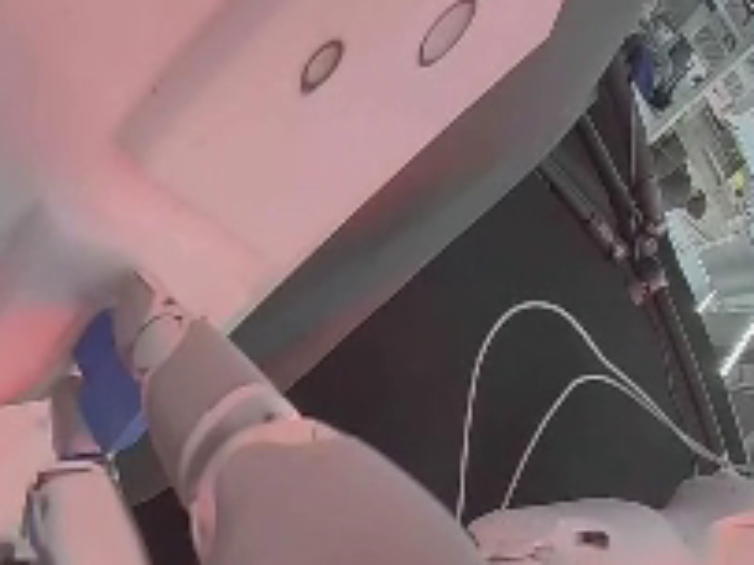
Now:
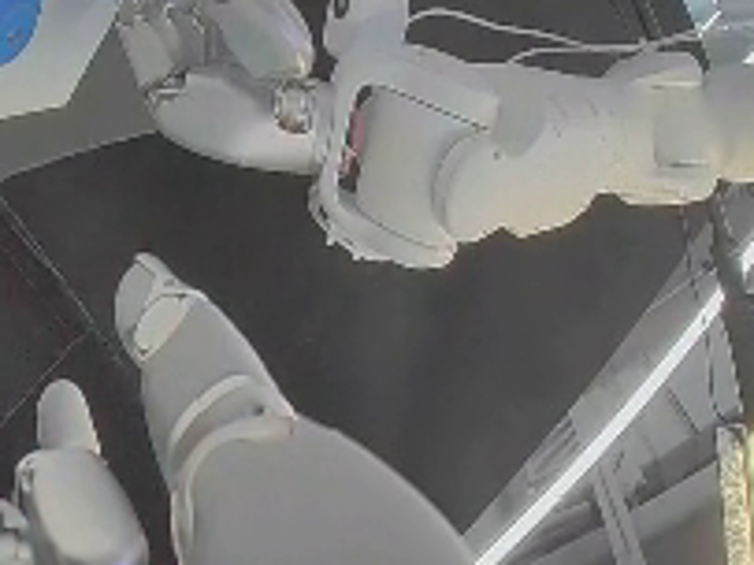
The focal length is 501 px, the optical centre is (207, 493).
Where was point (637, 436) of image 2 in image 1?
out of view
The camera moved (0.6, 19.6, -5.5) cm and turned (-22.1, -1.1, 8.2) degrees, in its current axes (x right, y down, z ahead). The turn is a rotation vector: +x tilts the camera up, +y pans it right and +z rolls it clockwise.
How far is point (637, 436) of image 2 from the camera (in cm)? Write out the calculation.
Same point in image 1: out of view, so can't triangulate
Depth by eye: about 272.0 cm
